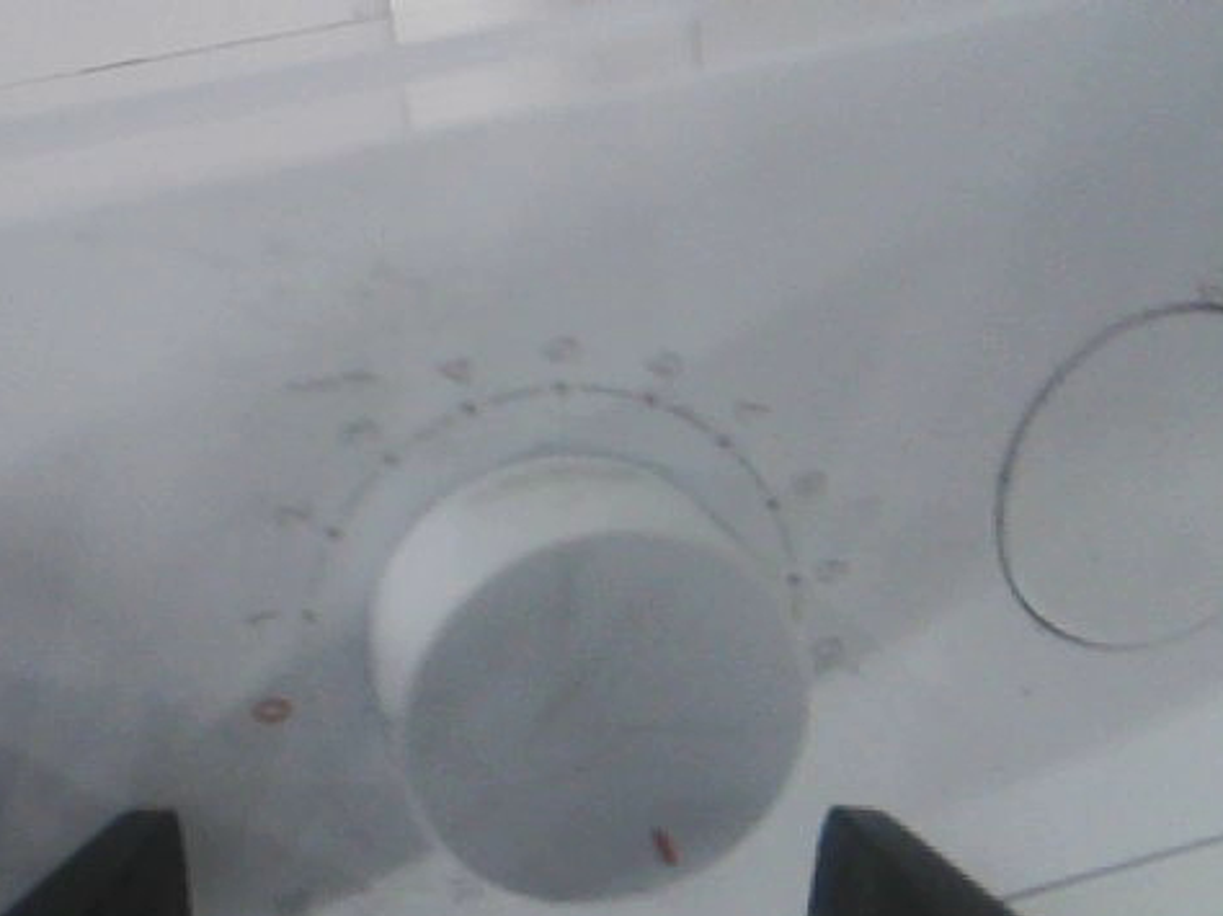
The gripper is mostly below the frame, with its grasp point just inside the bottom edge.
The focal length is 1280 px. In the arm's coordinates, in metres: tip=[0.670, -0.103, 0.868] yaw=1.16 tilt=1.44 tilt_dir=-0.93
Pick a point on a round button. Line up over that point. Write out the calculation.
Round button: at (1159, 476)
Going straight down, the gripper lands at: (599, 876)
Gap right in the picture ≈ -0.024 m, after correcting for the viewing angle (in raw pixels, the point is right of the landing spot)
Gap up in the picture ≈ -0.001 m
Picture right, in the arm's axes = (cos(yaw), sin(yaw)) = (cos(1.16), sin(1.16)) = (0.399, 0.917)
Picture up, in the arm's axes = (-sin(yaw), cos(yaw)) = (-0.917, 0.399)
Move = gap right × picture right + gap up × picture up = -0.024 × (0.399, 0.917) + (-0.001) × (-0.917, 0.399) = (-0.009, -0.022) m
Target = tip + move = (0.670, -0.103) + (-0.009, -0.022) = (0.661, -0.125) m
Length of the move = √((-0.009)² + (-0.022)²) = 0.024 m
Lined up already (within 0.02 m)? 0.024 ≥ 0.02, so no
